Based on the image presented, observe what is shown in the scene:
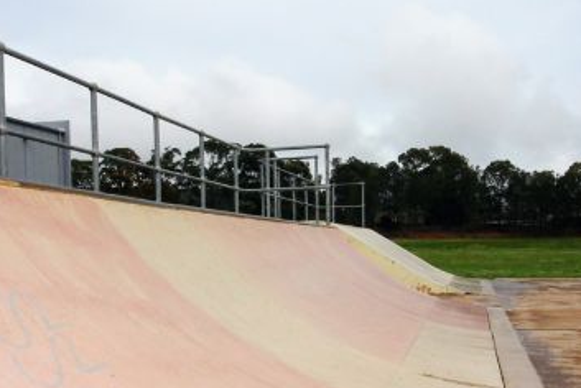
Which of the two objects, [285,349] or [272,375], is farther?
[285,349]

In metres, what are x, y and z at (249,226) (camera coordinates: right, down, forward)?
(-0.60, 0.48, 10.63)

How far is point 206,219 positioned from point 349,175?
51813 millimetres

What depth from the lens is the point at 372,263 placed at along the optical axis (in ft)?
52.3

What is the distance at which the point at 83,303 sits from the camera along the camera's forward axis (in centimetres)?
442

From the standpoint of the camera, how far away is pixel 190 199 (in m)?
10.5

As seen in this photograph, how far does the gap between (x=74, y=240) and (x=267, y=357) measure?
1.69m

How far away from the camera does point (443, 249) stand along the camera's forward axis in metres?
55.2

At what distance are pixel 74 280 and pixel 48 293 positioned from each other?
47 centimetres

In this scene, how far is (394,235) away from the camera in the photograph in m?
72.5

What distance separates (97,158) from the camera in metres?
7.01

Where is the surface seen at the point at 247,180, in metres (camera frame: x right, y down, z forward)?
(-0.92, -0.27, 15.81)

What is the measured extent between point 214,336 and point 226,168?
6.87 metres

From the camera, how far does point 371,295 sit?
1188cm

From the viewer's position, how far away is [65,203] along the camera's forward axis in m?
5.86

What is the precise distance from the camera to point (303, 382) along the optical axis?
5.35 metres

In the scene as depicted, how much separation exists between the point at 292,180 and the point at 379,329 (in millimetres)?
8913

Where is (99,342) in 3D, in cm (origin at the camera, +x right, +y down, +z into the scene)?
(-107, 84, 405)

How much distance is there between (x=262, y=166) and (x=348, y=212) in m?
9.80
